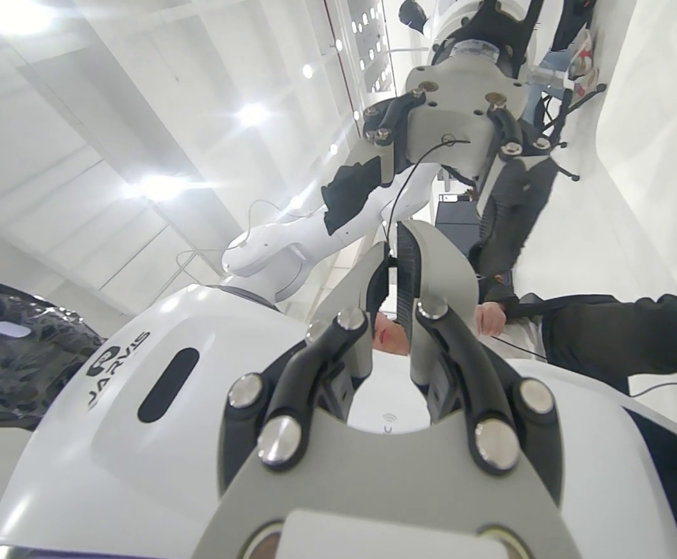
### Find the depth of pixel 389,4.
14.1 feet

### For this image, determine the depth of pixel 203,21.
11.1 feet

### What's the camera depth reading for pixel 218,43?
11.7 feet

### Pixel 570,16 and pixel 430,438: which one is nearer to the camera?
pixel 430,438

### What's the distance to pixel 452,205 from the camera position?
15.9 feet

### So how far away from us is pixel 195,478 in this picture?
1.0 feet

